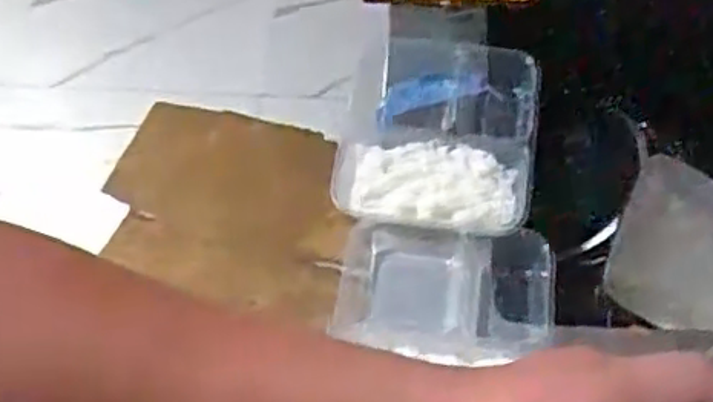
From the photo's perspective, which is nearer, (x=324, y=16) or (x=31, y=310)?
(x=31, y=310)

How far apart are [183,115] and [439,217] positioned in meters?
1.163

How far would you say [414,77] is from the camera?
891mm

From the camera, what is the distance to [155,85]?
2057 mm

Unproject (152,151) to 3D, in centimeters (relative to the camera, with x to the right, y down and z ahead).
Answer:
(-42.7, -10.4, 185.1)

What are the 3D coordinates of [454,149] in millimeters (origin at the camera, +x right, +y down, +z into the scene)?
(95, -49, 828)

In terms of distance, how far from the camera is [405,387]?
1.159 ft

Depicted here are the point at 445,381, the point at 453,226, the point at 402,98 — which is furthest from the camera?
the point at 402,98

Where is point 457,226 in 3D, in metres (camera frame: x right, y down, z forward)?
(0.092, 0.023, 0.780)

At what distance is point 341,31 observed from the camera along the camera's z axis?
74.71 inches

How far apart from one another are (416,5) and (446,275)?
309mm

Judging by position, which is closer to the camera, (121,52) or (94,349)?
(94,349)

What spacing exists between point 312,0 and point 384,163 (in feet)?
3.798

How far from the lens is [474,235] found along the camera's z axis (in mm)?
781

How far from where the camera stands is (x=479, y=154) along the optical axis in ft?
2.679

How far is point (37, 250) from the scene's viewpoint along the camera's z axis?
0.388m

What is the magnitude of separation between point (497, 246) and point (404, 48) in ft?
0.816

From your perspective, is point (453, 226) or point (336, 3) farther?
point (336, 3)

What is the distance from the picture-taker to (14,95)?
1.884 metres

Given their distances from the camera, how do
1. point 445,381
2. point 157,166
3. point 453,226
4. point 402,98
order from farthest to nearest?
point 157,166 → point 402,98 → point 453,226 → point 445,381

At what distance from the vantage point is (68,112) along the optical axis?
1885 mm

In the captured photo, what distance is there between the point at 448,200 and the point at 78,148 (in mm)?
1331

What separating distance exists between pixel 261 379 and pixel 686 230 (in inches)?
29.08
